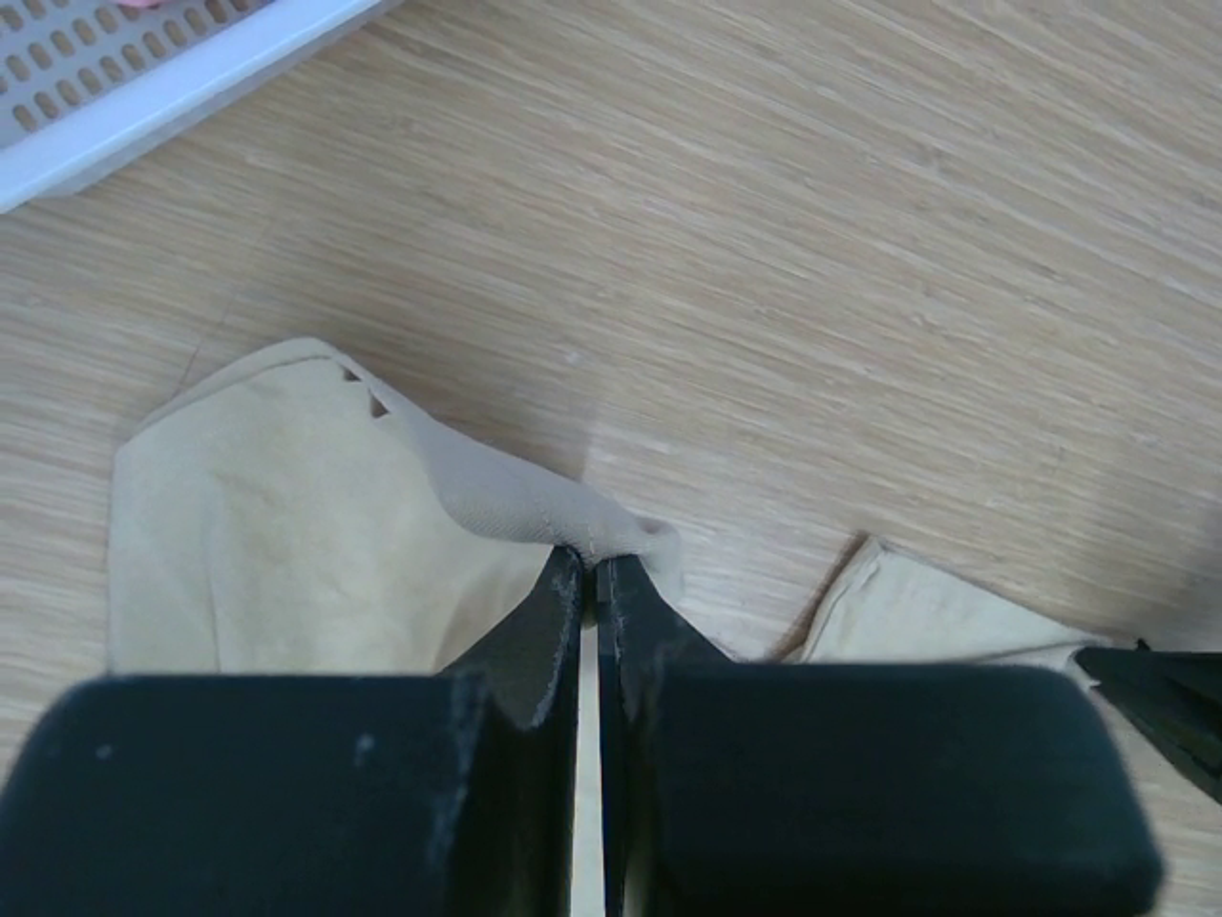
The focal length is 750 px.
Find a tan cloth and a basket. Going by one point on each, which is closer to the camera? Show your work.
Tan cloth: pixel (302, 526), depth ≈ 32.9 cm
Basket: pixel (117, 104), depth ≈ 21.0 cm
Comparison: 21.0 < 32.9
Answer: basket
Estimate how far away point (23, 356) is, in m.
0.300
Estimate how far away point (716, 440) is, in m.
0.369
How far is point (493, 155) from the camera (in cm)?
33.6
